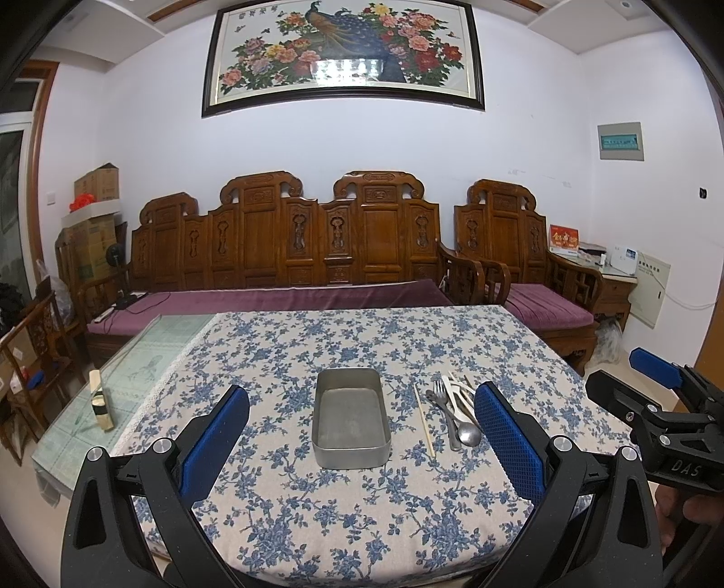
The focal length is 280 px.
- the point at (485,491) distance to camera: 32.5 centimeters
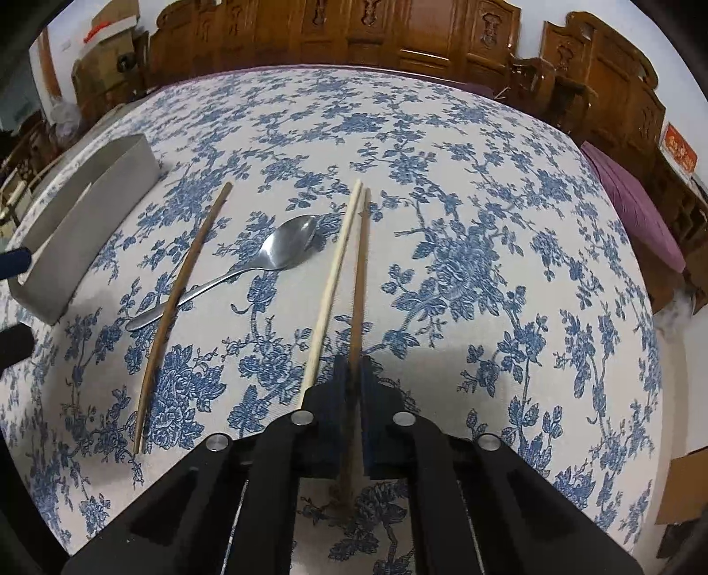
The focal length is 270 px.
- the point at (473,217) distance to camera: 18.6 centimeters
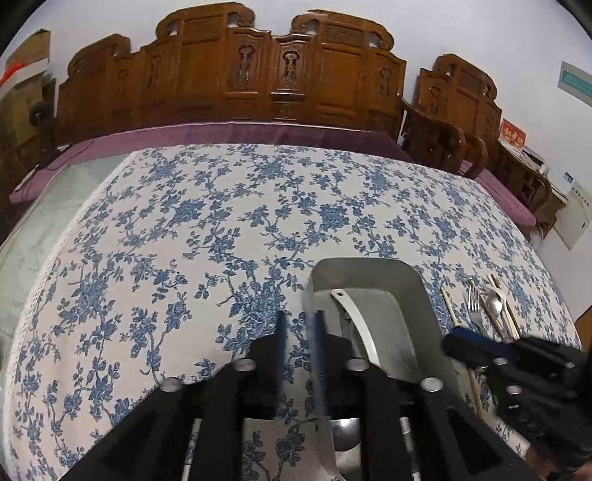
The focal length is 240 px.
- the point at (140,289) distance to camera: 24.4 centimeters
